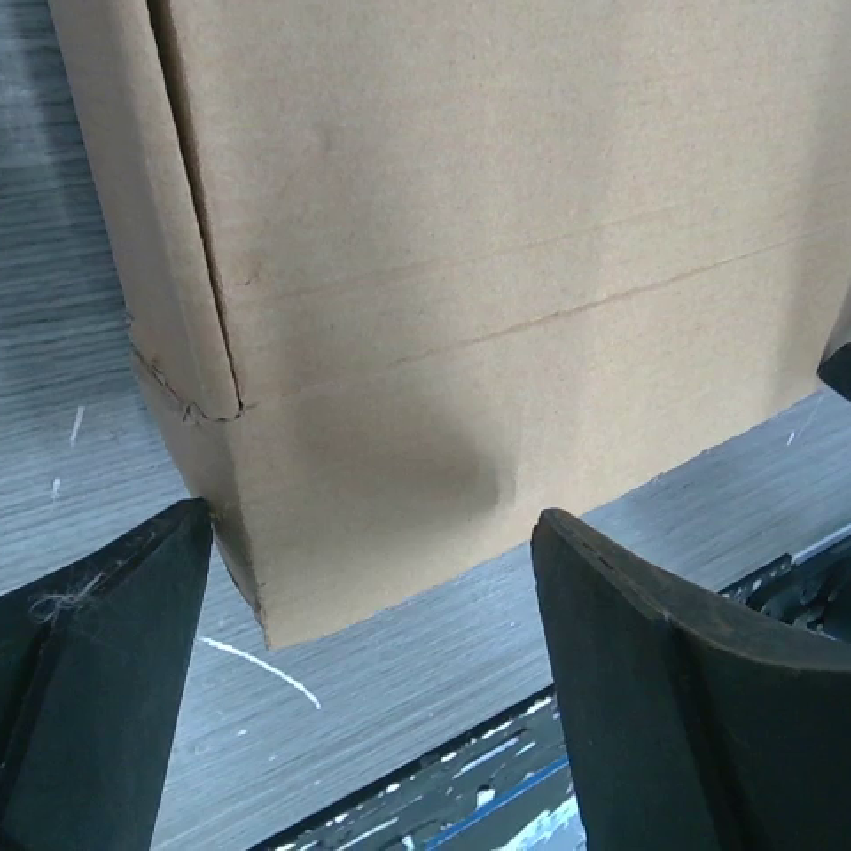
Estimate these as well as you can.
Which direction and how far sideways to align the fingertips with the box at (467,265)?

right 1.9 centimeters

What's the remaining forward stroke to the box?

2.1 centimeters

